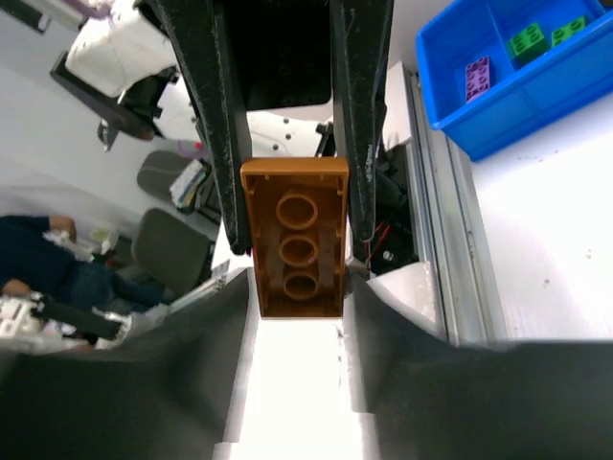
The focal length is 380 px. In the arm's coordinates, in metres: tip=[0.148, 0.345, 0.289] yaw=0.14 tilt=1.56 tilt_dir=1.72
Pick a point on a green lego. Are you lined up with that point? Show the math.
Green lego: at (529, 43)
Where the gripper would land if lowered vertically: (556, 404)
Offset right in the picture: about 0.123 m (measured in the arm's xy plane; from this camera angle, the point appears left of the landing spot)
Offset up in the picture: about 0.361 m
Picture right, in the arm's axes = (cos(yaw), sin(yaw)) = (cos(0.14), sin(0.14)) = (0.990, 0.140)
Picture up, in the arm's axes = (-sin(yaw), cos(yaw)) = (-0.140, 0.990)
Move = offset right * picture right + offset up * picture up = 0.123 * (0.990, 0.140) + 0.361 * (-0.140, 0.990) = (0.071, 0.375) m
Target = tip + move = (0.148, 0.345) + (0.071, 0.375) = (0.219, 0.720) m
Length of the move = sqrt(0.071^2 + 0.375^2) = 0.382 m
Lined up (within 0.02 m)? 0.382 >= 0.02, so no
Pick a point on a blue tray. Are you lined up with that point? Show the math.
Blue tray: at (529, 96)
Where the gripper would land if lowered vertically: (556, 404)
Offset right in the picture: about 0.095 m (measured in the arm's xy plane; from this camera angle, the point appears left of the landing spot)
Offset up in the picture: about 0.256 m
Picture right, in the arm's axes = (cos(yaw), sin(yaw)) = (cos(0.14), sin(0.14)) = (0.990, 0.140)
Picture up, in the arm's axes = (-sin(yaw), cos(yaw)) = (-0.140, 0.990)
Move = offset right * picture right + offset up * picture up = 0.095 * (0.990, 0.140) + 0.256 * (-0.140, 0.990) = (0.058, 0.267) m
Target = tip + move = (0.148, 0.345) + (0.058, 0.267) = (0.206, 0.612) m
Length of the move = sqrt(0.058^2 + 0.267^2) = 0.273 m
Lined up (within 0.02 m)? 0.273 >= 0.02, so no
